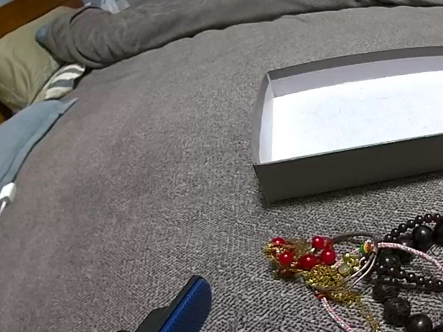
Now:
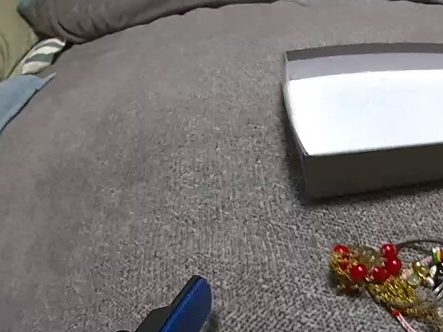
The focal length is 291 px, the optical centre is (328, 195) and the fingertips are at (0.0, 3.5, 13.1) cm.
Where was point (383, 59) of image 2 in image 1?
[363, 68]
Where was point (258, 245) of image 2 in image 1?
[224, 239]
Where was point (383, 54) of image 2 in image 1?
[363, 63]
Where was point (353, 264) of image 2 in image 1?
[281, 252]
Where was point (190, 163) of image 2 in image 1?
[184, 176]
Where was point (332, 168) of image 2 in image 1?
[282, 173]
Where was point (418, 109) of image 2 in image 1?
[386, 114]
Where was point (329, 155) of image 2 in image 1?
[277, 162]
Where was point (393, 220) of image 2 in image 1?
[337, 217]
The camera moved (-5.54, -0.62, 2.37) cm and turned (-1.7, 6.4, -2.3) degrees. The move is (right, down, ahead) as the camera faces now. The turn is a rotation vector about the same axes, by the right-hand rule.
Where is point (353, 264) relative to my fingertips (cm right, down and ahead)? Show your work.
In image 1: (281, 252)
Lens distortion: small
With the camera's turn undone = (281, 252) rotated by (1.7, -6.4, 2.3) degrees = (245, 242)
Disparity in x = 245 − 353 = -108 px
Pixels from centre = 245 − 328 = -83 px
Depth = (focal length × move right − pixels from centre × move ahead) / disparity = (291 × (-5.54) − (-83) × 2.37) / (-108) = (-1612.14 − (-196.71)) / (-108) = -1415.43 / (-108) = 13.1 cm
Right of the camera = (x − centre x) × depth / focal length = (353 − 328) × 13.1 / 291 = 1.1 cm
Down from the camera = (y − centre y) × depth / focal length = (264 − 195) × 13.1 / 291 = 3.1 cm
From the fingertips = (right, down, depth) − fingertips = (1.1, 3.1, 13.1) − (0.0, 3.5, 13.1) = (1.1, -0.4, 0.0) cm
Is that point where the fingertips would close? yes
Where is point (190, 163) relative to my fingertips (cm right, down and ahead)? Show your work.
In image 1: (184, 176)
Lens distortion: too large to triangulate
Depth by eye ≈ 21.2 cm
Right of the camera ≈ -11.0 cm
Down from the camera ≈ -2.5 cm
From the fingertips = (right, down, depth) − fingertips = (-11.0, -2.5, 21.2) − (0.0, 3.5, 13.1) = (-11.0, -6.0, 8.1) cm
Is that point where the fingertips would close? no
